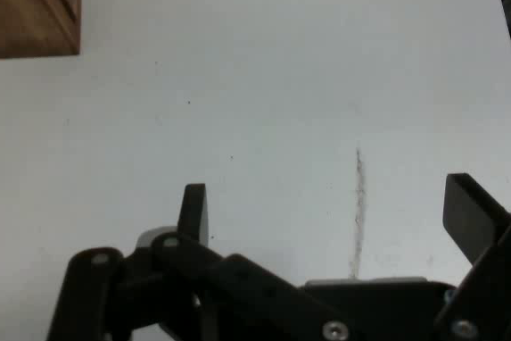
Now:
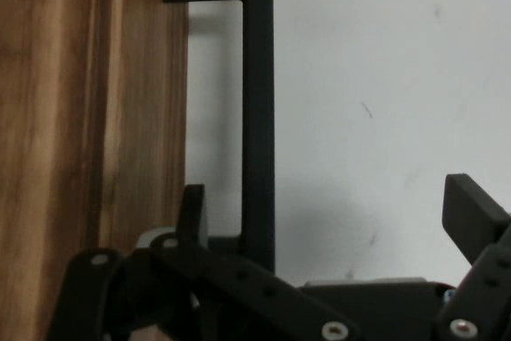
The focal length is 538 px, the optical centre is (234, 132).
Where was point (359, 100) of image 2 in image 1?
out of view
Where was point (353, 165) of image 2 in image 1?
out of view
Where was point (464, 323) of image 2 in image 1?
on the gripper
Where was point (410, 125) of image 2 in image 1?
out of view
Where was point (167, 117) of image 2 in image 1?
out of view
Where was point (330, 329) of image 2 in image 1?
on the gripper
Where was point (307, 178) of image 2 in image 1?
out of view
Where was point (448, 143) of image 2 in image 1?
out of view
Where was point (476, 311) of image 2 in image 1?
on the gripper
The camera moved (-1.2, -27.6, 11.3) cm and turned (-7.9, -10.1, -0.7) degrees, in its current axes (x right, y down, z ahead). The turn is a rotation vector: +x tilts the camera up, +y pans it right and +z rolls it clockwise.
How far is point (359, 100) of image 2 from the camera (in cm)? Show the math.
Same point in image 1: out of view, so can't triangulate
Depth ≈ 30.2 cm
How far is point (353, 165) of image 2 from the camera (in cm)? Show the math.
Same point in image 1: out of view, so can't triangulate
Depth ≈ 29.5 cm
